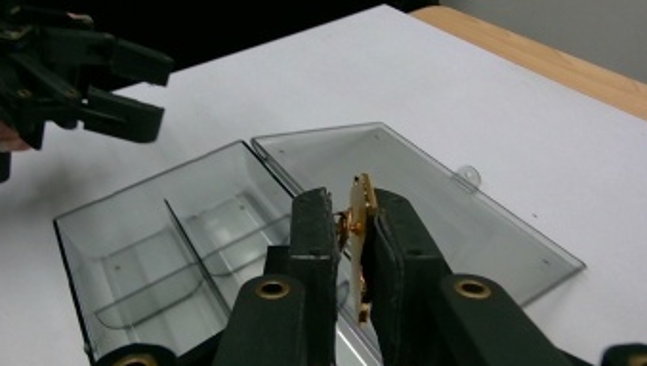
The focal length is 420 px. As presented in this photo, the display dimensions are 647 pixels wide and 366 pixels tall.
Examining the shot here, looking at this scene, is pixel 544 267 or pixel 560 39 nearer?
pixel 544 267

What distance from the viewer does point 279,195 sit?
254mm

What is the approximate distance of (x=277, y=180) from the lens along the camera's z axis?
24.8cm

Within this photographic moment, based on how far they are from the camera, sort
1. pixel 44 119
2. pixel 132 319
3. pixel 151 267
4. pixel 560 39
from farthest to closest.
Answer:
pixel 560 39, pixel 151 267, pixel 132 319, pixel 44 119

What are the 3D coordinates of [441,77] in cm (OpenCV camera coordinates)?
(11.4, -10.2, 40.8)

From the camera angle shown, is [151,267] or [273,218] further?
[273,218]

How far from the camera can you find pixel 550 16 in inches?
52.47

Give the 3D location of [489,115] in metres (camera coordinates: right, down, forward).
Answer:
(0.140, -0.057, 0.357)

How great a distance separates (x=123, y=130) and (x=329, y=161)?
15.1 cm

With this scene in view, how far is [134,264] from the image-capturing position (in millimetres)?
259

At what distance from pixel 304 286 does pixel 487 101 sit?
34.9cm

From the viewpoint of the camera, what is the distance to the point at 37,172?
0.333 m

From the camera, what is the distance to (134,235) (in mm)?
269

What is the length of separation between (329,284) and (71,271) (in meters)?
0.186

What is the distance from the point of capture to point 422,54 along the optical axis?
0.442 meters

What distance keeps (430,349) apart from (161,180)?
21.9cm

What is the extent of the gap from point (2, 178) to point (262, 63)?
0.265 m

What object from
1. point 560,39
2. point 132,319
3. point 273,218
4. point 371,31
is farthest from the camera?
point 560,39

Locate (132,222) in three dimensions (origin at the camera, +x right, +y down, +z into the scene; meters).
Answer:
(-0.123, 0.025, 0.262)

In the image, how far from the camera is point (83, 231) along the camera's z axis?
24.3 cm

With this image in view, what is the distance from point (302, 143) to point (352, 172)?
0.054 meters

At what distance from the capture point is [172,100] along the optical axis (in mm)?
405

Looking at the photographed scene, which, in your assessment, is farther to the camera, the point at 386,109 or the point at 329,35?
the point at 329,35
